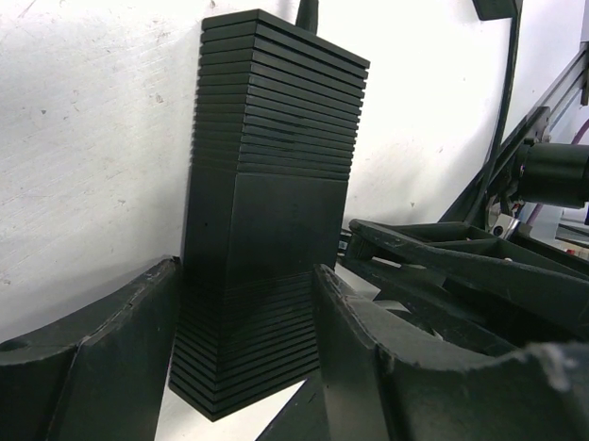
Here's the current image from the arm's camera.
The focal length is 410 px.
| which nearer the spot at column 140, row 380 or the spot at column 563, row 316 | The spot at column 140, row 380. |
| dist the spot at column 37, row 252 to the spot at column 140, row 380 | 49 mm. |
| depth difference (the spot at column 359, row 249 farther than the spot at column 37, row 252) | 101 mm. |
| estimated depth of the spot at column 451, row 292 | 218 mm. |
